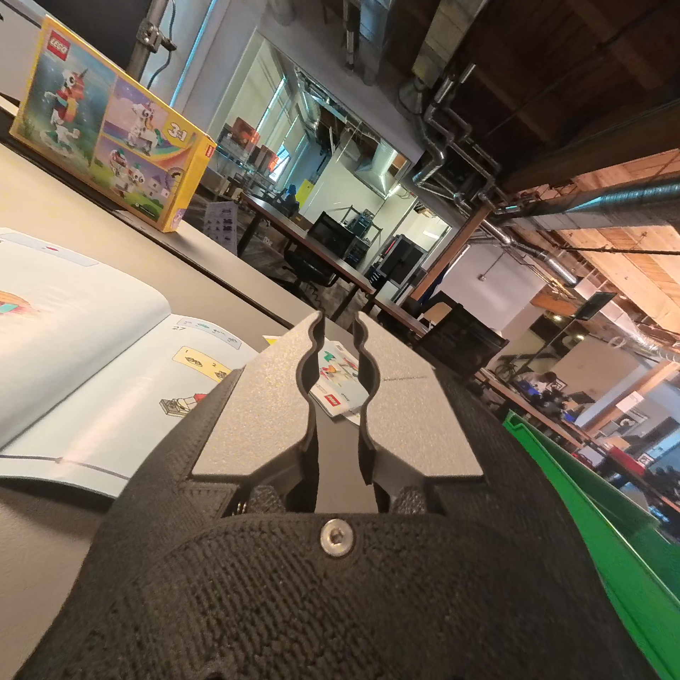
which nearer the spot at (438, 395) vs the spot at (520, 86): The spot at (438, 395).
the spot at (408, 2)-the spot at (227, 113) closer to camera: The spot at (408, 2).
distance camera to the spot at (623, 561): 0.5 feet.
range the spot at (191, 449) to the spot at (438, 395): 0.2 feet.
distance from camera to the spot at (491, 22): 9.5 feet.
distance from camera to the spot at (191, 449): 0.2 feet.
range the spot at (491, 22) to the spot at (408, 2): 2.9 feet.
